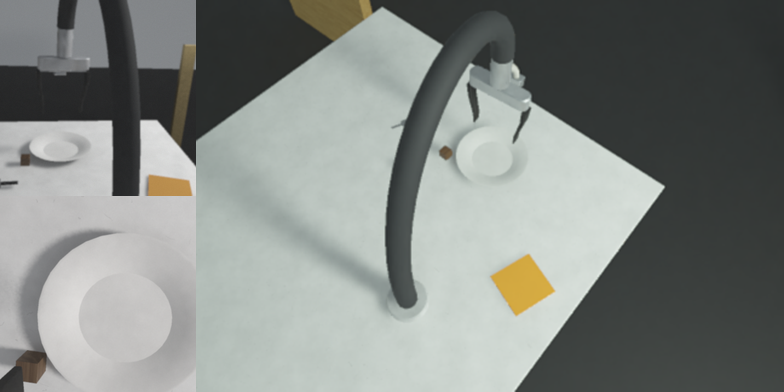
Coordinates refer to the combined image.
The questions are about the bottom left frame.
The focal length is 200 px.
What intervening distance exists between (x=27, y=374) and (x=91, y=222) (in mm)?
176

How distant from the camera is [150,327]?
213mm

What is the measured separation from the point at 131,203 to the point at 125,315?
117mm

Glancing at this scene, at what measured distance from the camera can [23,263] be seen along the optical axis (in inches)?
8.88

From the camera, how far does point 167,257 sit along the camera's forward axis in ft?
0.60

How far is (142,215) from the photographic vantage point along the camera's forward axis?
0.20 metres

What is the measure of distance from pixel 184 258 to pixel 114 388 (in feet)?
0.53

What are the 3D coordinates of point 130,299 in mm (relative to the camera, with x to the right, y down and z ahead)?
(35, 6, 210)

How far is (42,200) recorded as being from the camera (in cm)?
20.8

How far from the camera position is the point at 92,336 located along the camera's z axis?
226mm

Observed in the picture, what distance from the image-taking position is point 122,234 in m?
0.18

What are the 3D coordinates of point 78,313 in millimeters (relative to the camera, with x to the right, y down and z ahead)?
(-21, 21, 223)

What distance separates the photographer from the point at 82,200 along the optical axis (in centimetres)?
20.2

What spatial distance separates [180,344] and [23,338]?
17.9 centimetres
